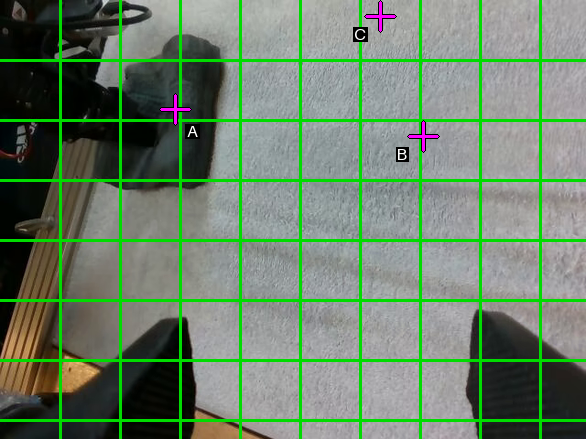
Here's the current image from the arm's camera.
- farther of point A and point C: Point A
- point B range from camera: 39.5 cm
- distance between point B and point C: 11.6 cm
